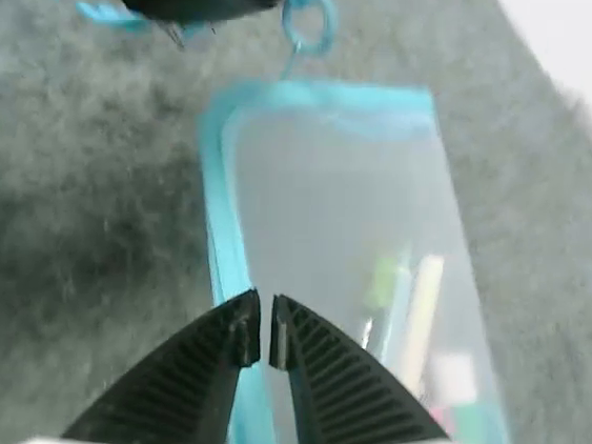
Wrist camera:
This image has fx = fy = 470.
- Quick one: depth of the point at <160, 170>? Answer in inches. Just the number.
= 8.9
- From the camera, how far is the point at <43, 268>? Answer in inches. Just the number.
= 7.5
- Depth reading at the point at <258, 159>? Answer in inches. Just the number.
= 10.0
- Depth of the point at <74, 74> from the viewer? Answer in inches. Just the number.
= 9.0
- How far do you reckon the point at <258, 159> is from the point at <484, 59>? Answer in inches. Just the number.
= 9.4
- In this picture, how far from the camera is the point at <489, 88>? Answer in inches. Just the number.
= 14.7
